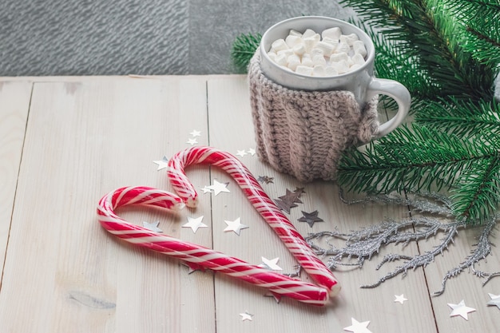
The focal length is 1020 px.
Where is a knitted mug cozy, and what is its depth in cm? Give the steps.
Pixel: (306, 126)
Opposite edges: (251, 109), (371, 139)
Span in pixels = sqrt((371 - 251)**2 + (139 - 109)**2) = 124 px
Real span ~ 9.2 cm
Depth = focal length * real span / span in pixels = 1020 * 9.2 / 124 = 75.7 cm
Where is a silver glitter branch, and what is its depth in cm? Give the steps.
Pixel: (403, 235)
Opposite edges: (307, 240), (490, 235)
Span in pixels = sqrt((490 - 307)**2 + (240 - 235)**2) = 183 px
Real span ~ 13.6 cm
Depth = focal length * real span / span in pixels = 1020 * 13.6 / 183 = 75.8 cm
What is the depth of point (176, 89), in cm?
89.6
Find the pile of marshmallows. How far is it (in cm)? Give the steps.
Pixel: (319, 52)
Opposite edges: (267, 52), (366, 53)
Span in pixels = sqrt((366 - 267)**2 + (53 - 52)**2) = 99 px
Real span ~ 7.3 cm
Depth = focal length * real span / span in pixels = 1020 * 7.3 / 99 = 75.2 cm
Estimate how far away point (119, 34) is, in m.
0.984
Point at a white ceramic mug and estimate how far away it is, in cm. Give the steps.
Pixel: (338, 81)
Opposite edges: (264, 33), (408, 107)
Span in pixels = sqrt((408 - 264)**2 + (107 - 33)**2) = 162 px
Real span ~ 11.9 cm
Depth = focal length * real span / span in pixels = 1020 * 11.9 / 162 = 74.9 cm
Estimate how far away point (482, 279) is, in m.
0.739
